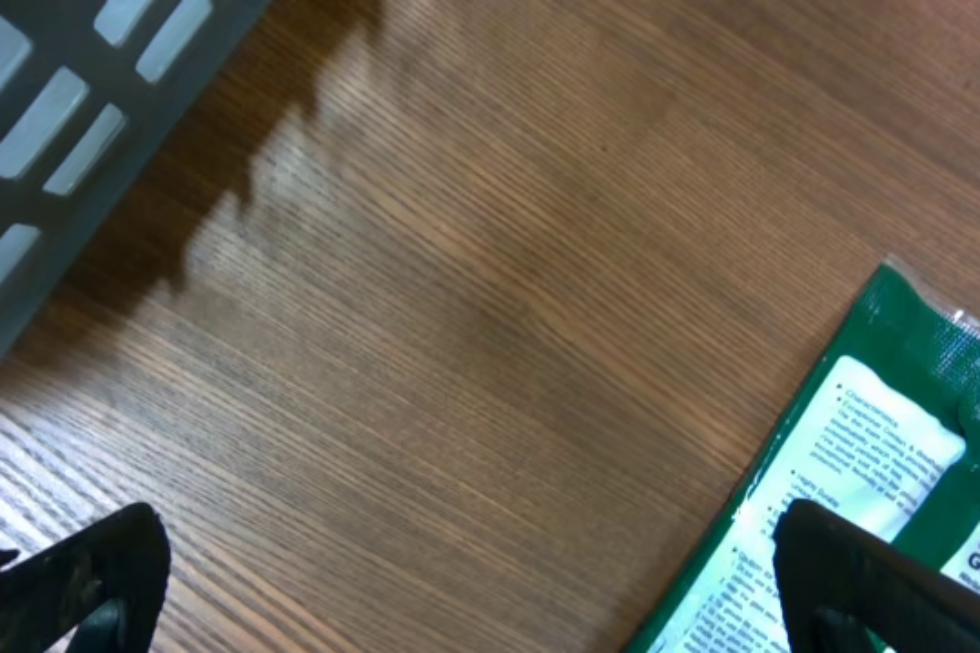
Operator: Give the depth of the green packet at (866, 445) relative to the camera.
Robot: It's 20.2 cm away.
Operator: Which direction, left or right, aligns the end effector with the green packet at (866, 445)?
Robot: Should be right.
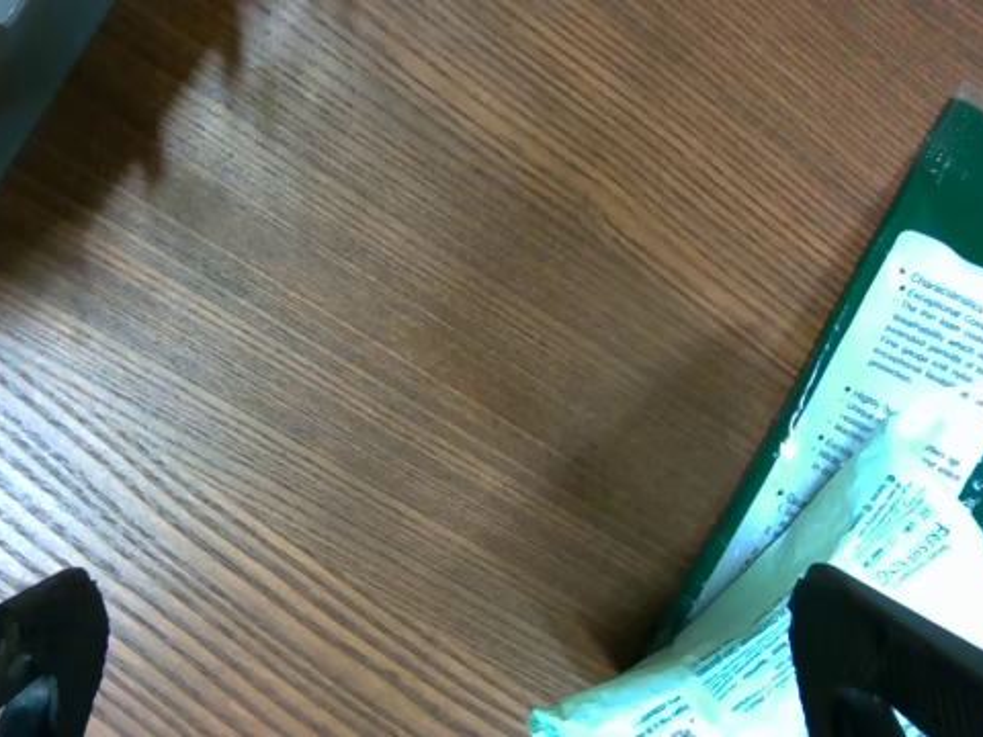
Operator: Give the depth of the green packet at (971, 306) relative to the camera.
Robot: It's 18.0 cm away.
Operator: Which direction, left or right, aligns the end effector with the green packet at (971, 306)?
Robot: Should be right.
